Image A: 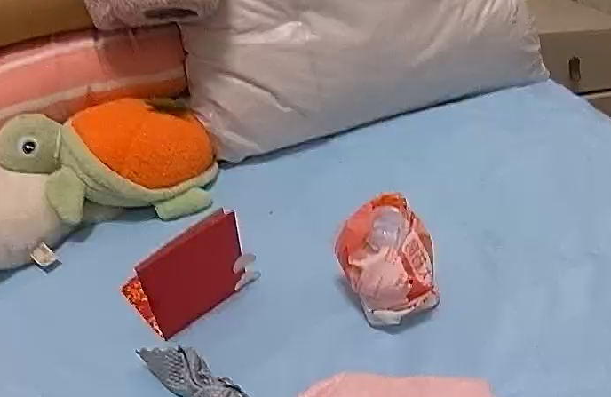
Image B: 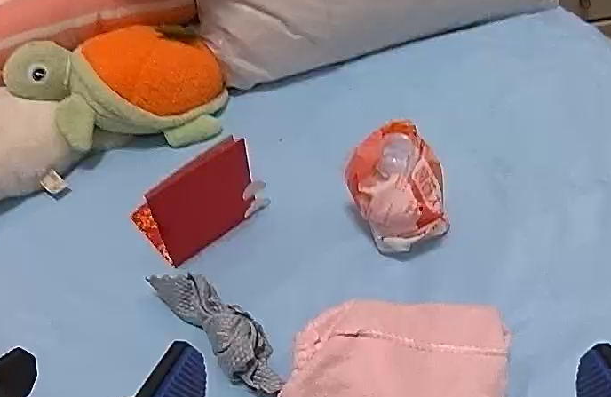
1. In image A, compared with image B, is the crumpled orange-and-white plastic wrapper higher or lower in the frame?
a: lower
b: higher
a
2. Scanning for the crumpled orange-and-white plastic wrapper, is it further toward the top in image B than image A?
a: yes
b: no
a
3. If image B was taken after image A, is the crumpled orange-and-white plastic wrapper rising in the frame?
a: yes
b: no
a
